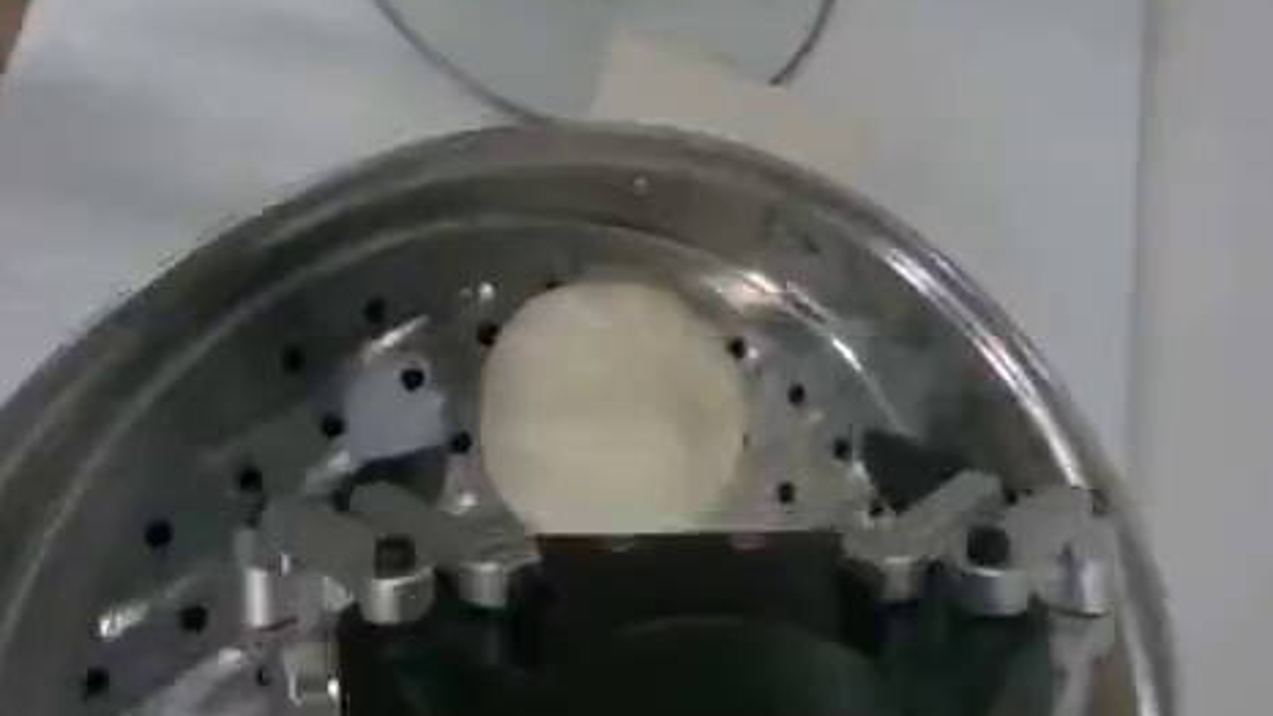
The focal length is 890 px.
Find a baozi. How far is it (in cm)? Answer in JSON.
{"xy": [610, 408], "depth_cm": 21.9}
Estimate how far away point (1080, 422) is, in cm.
23.1
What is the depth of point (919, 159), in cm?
50.3
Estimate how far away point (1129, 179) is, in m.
0.545
